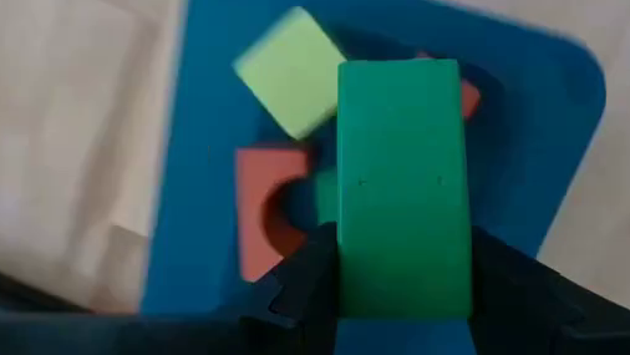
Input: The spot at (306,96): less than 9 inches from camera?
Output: Yes
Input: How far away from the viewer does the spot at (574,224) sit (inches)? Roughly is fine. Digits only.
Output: 7
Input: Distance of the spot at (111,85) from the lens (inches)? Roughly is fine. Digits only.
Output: 8
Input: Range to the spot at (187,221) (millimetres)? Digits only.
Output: 162
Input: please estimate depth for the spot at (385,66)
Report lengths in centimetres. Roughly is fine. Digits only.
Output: 9
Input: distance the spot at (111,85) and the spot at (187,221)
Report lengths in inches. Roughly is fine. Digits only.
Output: 3
